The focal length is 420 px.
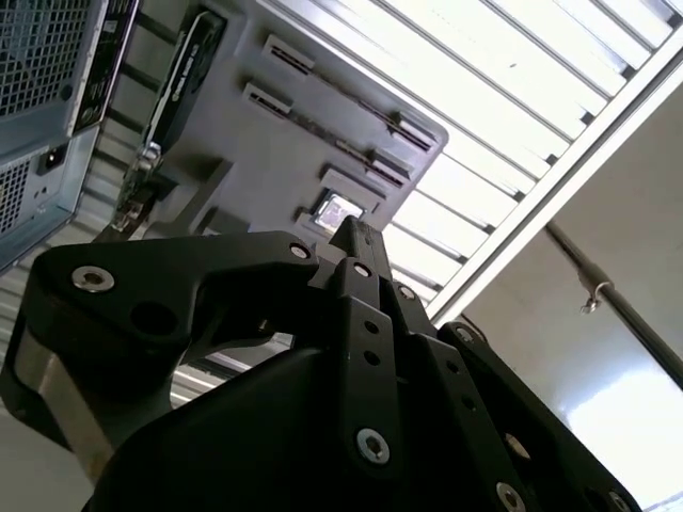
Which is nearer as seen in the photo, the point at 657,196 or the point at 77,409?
the point at 77,409

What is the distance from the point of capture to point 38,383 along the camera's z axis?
0.07 meters

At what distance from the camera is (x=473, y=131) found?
34.5 centimetres

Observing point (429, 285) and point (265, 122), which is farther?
point (429, 285)

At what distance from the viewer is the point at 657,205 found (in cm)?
123.5

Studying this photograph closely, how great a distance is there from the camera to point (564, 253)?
609 millimetres

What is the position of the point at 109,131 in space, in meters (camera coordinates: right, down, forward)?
(-0.193, -0.103, 0.350)

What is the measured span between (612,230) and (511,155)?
1152mm

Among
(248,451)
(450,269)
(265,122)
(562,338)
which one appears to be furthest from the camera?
(562,338)

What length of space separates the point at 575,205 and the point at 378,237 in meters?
1.28

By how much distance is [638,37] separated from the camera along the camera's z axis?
0.31 m

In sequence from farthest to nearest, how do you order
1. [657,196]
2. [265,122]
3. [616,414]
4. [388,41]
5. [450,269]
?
[616,414], [657,196], [450,269], [265,122], [388,41]

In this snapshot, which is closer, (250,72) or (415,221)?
(250,72)

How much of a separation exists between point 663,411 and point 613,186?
1204mm

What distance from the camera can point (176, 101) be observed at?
10.23 inches

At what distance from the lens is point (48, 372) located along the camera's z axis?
0.07m

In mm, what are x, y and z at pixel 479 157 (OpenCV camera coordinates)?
(118, -83, 357)

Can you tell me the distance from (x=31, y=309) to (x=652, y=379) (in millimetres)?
2126

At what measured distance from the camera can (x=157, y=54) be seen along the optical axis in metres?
0.32

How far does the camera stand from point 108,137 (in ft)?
1.16

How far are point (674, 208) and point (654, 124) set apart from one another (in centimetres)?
29.5

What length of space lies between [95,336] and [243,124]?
299 mm

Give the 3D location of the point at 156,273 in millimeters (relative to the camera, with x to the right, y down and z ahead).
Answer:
(-35, 3, 79)
